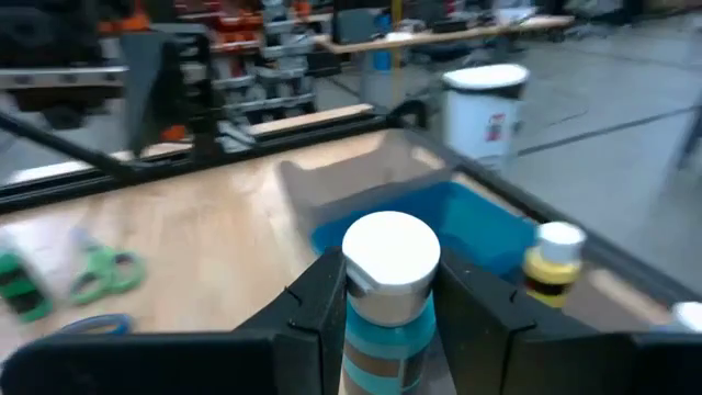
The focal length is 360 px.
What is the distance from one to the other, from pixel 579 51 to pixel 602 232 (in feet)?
14.706

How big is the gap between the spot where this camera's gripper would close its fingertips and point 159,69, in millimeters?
179

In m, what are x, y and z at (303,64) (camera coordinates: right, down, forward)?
(-0.300, -0.829, 2.163)

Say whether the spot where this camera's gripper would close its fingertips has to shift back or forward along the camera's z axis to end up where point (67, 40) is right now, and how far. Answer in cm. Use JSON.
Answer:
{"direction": "forward", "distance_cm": 8.8}

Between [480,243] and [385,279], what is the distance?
0.329 meters

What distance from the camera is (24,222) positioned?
1.728ft

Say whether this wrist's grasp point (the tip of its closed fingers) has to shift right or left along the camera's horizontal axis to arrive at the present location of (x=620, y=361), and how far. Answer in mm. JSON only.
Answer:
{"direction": "right", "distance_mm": 18}

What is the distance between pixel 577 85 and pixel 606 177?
2.074 metres

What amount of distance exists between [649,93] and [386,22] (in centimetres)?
268.4

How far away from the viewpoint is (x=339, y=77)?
427.2 cm

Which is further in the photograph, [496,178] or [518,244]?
[496,178]

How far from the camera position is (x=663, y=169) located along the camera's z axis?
216.7 cm

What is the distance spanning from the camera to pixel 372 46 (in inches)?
85.03

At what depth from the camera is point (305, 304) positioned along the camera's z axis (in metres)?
0.068

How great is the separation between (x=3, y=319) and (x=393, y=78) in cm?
406.8

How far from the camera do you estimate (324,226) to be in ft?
1.168

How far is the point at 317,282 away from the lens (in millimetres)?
79

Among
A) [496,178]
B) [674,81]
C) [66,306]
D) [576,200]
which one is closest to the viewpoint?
[66,306]

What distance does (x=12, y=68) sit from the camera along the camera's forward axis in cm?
19.1

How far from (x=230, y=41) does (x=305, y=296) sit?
7.372 feet

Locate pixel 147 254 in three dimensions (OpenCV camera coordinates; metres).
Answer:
(-0.256, 0.067, 0.440)

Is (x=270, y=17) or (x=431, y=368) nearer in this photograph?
(x=431, y=368)

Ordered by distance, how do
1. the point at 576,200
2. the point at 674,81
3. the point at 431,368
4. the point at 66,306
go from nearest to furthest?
the point at 431,368
the point at 66,306
the point at 576,200
the point at 674,81

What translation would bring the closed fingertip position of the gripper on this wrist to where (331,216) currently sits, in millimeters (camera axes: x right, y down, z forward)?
(-31, -2, 249)

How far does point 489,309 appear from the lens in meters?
0.065

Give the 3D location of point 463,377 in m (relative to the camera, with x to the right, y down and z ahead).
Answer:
(0.024, 0.039, 0.078)

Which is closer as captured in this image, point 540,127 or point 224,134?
point 224,134
